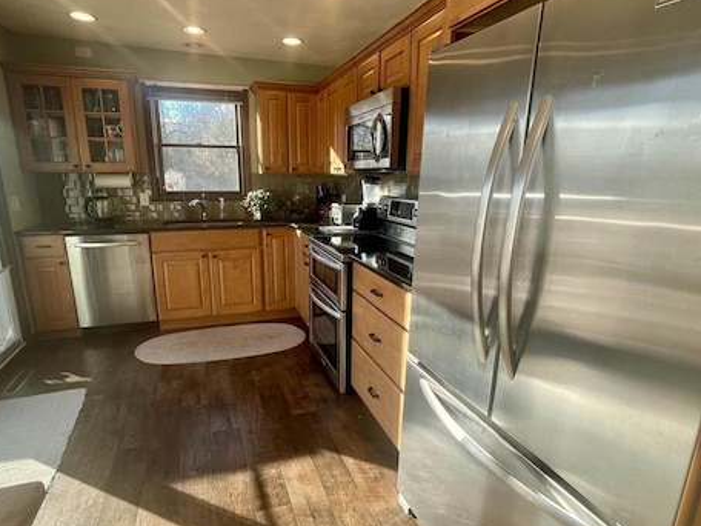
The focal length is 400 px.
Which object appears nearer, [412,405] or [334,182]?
[412,405]

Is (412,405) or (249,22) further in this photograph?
(249,22)

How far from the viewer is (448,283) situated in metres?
1.32

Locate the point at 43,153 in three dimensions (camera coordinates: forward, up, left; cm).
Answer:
(330, 93, 260)

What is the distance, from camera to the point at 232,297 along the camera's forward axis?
3.71 m

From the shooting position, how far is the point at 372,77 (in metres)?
2.71

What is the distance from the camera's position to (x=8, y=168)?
120 inches

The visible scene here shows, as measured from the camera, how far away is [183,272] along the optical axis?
3.51 meters

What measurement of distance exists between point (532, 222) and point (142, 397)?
251 cm

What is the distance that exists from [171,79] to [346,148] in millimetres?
1988

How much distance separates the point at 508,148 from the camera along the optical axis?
41.3 inches

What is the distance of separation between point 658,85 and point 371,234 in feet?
7.76

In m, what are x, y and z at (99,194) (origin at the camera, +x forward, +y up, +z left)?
(3.64, 0.63, 2.35)

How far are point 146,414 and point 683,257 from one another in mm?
2559

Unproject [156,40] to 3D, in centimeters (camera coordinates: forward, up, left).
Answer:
(337, 188, 166)

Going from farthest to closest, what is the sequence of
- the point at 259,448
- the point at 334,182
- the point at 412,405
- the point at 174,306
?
the point at 334,182, the point at 174,306, the point at 259,448, the point at 412,405

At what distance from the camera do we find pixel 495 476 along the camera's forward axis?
1.14m

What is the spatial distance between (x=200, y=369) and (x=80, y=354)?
3.42 ft

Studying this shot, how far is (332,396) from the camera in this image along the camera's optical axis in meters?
2.58

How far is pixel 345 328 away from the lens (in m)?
2.47

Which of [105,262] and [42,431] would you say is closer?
[42,431]

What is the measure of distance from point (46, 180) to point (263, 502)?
3467 mm

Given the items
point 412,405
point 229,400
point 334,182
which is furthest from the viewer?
point 334,182
